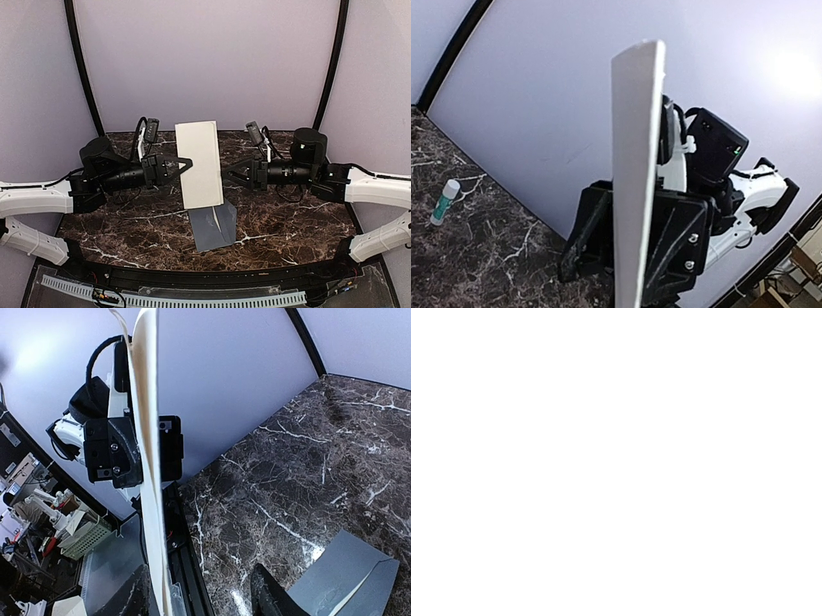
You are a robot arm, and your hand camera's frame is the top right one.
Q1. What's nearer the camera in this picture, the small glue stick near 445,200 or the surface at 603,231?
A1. surface at 603,231

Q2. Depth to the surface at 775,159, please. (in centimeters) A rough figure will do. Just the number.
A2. 68

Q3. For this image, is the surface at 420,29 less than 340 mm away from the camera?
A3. no

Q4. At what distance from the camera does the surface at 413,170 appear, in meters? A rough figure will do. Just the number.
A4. 0.53

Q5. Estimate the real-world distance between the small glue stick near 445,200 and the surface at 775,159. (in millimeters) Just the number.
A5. 704

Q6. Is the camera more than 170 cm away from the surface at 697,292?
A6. no

